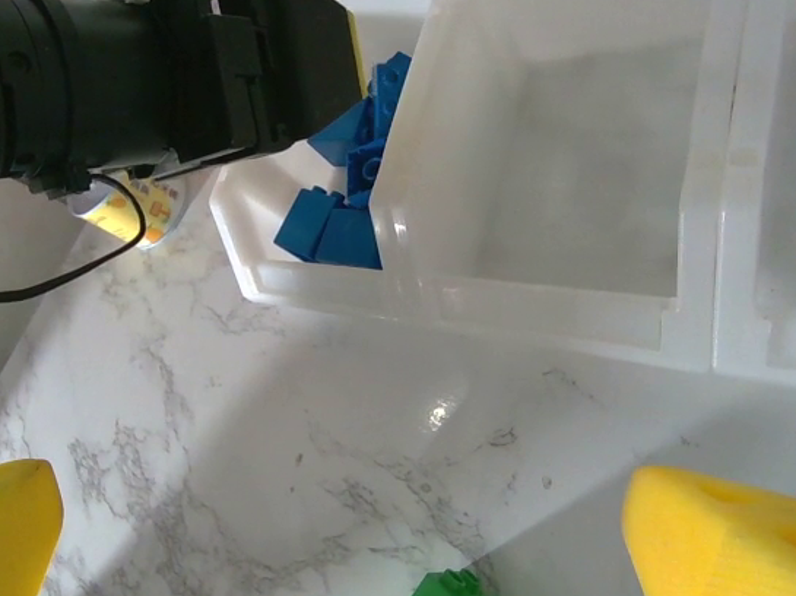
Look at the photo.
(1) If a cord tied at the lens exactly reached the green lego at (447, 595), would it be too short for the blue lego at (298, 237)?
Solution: yes
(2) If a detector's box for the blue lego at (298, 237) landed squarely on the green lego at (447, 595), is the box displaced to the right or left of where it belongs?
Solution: right
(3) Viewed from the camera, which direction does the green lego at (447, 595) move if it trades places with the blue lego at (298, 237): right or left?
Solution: left
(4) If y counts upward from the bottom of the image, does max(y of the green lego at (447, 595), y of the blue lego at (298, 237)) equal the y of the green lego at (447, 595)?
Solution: no
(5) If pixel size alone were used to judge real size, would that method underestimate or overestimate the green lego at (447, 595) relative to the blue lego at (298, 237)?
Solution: overestimate
